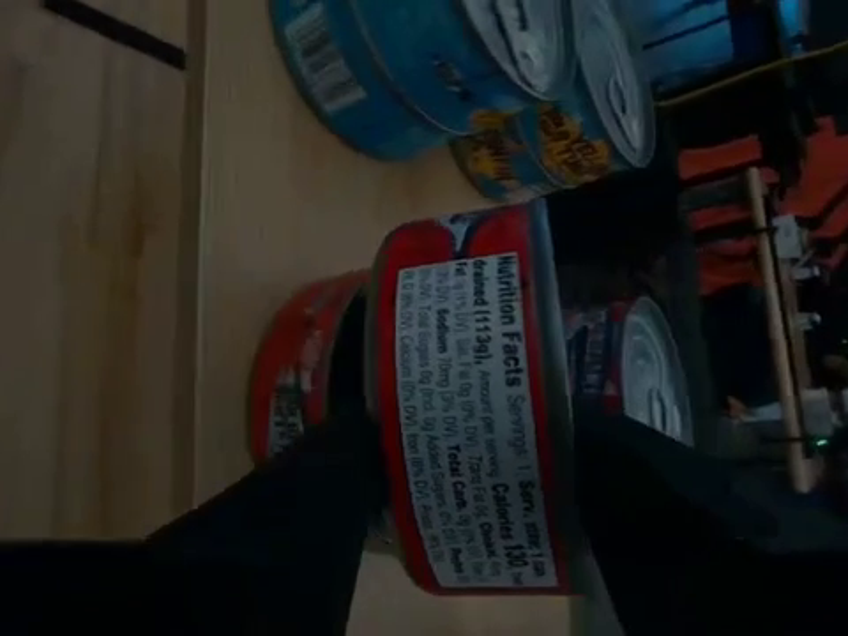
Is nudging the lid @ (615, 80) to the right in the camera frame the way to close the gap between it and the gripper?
No.
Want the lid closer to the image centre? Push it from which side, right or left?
Right.
